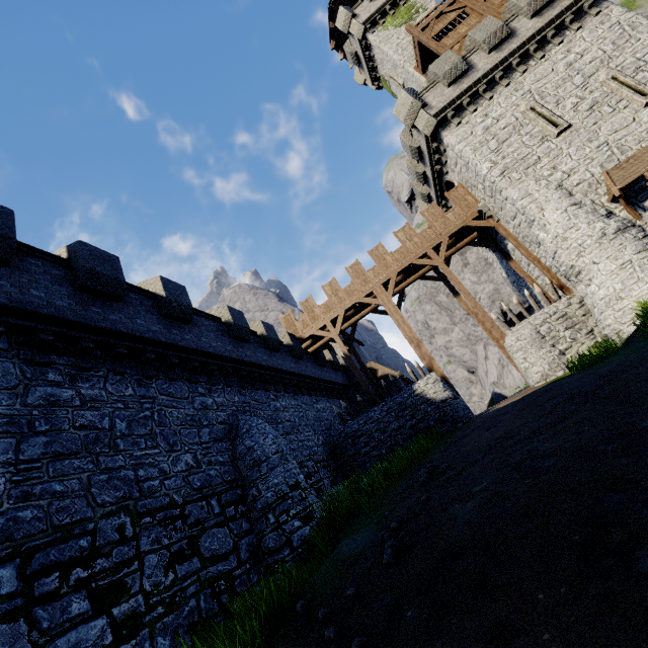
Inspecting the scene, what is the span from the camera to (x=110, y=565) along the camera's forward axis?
682cm

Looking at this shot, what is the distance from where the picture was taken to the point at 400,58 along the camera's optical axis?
2514cm

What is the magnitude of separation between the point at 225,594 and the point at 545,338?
55.2 feet

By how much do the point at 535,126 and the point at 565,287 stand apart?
8.34m

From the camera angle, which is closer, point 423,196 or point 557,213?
point 557,213

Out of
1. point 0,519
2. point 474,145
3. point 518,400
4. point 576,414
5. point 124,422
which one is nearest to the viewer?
point 0,519

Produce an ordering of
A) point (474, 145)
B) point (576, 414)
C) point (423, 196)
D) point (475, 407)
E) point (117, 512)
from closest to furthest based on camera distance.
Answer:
point (576, 414) < point (117, 512) < point (474, 145) < point (423, 196) < point (475, 407)

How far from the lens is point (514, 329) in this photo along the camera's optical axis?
17.2m

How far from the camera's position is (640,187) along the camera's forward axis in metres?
13.9

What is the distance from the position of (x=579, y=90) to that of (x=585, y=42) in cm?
292

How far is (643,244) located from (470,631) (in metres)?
16.2

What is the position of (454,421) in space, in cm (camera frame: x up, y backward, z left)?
(-501, -1662, -668)

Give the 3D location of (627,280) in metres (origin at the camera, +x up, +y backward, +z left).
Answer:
(1.72, -12.93, -12.10)

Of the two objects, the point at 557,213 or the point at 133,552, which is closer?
the point at 133,552

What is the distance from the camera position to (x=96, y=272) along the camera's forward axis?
401 inches

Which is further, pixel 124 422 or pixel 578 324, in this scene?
pixel 578 324

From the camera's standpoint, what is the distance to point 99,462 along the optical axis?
25.8 ft

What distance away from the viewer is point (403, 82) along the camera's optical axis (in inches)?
1053

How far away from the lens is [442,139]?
1883 cm

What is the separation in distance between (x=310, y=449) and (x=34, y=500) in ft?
39.7

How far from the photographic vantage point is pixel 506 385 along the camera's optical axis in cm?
4438

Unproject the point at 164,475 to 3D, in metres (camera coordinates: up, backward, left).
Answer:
(-4.25, -9.10, 4.48)

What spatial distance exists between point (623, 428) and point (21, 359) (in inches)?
485
